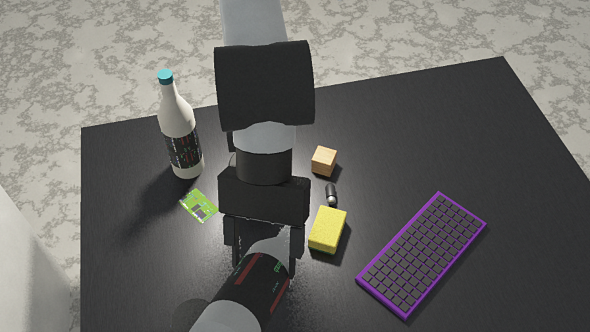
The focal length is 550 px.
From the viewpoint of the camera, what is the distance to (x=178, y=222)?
1.23 meters

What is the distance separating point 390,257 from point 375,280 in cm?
6.3

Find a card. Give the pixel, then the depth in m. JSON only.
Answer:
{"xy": [198, 205], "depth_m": 1.258}

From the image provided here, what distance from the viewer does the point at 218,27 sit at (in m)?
2.84

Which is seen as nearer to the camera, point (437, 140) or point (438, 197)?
point (438, 197)

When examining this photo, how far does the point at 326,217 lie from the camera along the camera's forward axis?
1.19 metres

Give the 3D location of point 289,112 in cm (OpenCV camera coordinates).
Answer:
(-0.6, -6.0, 61.7)

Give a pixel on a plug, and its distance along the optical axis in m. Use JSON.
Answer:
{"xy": [330, 193], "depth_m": 1.249}

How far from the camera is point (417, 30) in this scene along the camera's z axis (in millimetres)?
2817

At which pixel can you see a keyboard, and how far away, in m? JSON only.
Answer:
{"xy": [421, 255], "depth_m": 1.159}

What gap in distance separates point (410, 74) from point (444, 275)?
60.7 cm

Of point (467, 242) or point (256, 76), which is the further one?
point (467, 242)

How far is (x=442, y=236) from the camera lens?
3.895 ft

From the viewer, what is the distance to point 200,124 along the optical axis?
55.50 inches

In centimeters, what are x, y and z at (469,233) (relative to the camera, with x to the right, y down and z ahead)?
(37.8, 14.6, 119.1)

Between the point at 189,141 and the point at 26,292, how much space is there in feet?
2.47

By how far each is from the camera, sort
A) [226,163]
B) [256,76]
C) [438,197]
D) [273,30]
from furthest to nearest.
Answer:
1. [226,163]
2. [438,197]
3. [273,30]
4. [256,76]

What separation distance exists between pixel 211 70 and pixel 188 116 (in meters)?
1.53

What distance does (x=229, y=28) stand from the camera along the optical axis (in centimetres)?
66.0

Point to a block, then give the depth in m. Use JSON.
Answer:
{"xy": [324, 161], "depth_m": 1.276}

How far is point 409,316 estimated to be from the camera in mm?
1089
